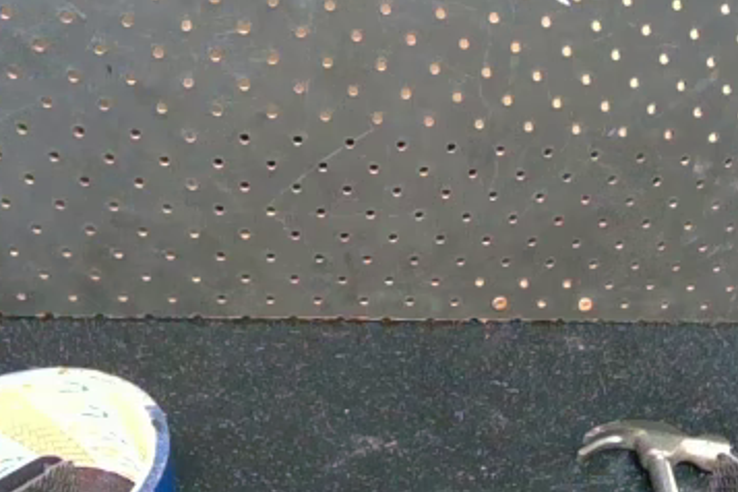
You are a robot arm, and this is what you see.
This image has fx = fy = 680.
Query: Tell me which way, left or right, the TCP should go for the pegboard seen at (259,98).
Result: left
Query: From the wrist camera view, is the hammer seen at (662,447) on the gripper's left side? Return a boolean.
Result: false
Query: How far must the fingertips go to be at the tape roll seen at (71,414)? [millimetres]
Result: 203 millimeters
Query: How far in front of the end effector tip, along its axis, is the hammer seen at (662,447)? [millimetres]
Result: 156 millimeters
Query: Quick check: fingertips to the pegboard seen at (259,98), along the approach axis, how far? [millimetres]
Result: 243 millimeters
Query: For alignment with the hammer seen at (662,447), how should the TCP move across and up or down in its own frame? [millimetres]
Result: right: 117 millimeters, down: 145 millimeters
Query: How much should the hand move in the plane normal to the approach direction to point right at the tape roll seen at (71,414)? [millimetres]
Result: left: 126 millimeters, down: 100 millimeters
